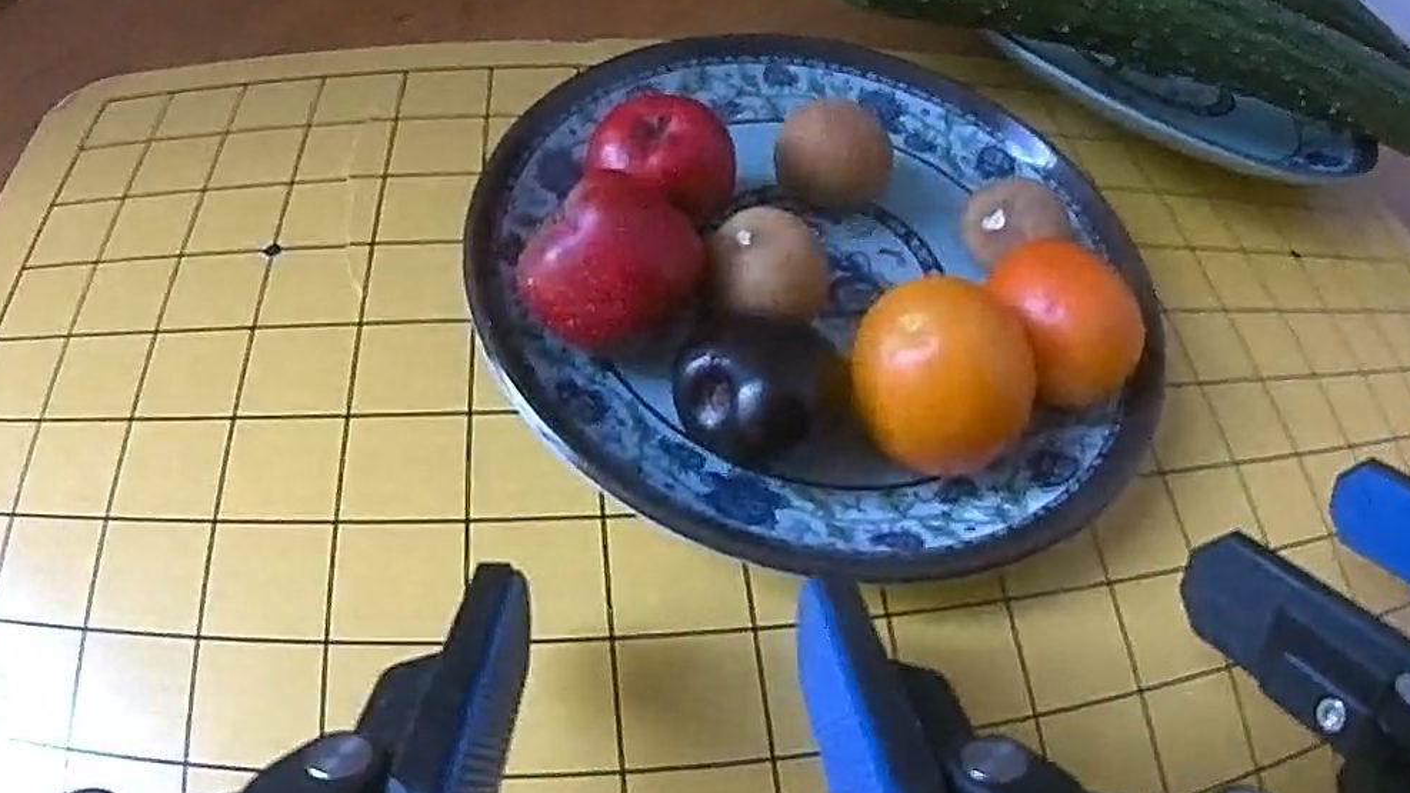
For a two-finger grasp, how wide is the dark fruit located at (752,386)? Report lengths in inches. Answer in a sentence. The real width of the dark fruit located at (752,386) is roughly 1.0in.
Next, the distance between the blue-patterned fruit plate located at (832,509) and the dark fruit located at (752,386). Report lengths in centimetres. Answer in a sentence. The blue-patterned fruit plate located at (832,509) and the dark fruit located at (752,386) sit about 2.9cm from each other.
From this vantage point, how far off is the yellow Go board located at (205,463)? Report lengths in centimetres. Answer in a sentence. The yellow Go board located at (205,463) appears at a camera distance of 14.9cm.
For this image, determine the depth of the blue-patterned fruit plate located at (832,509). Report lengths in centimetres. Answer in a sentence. The blue-patterned fruit plate located at (832,509) appears at a camera distance of 14.7cm.
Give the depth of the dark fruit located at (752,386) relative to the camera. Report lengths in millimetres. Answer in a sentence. In camera coordinates, the dark fruit located at (752,386) has a depth of 136mm.
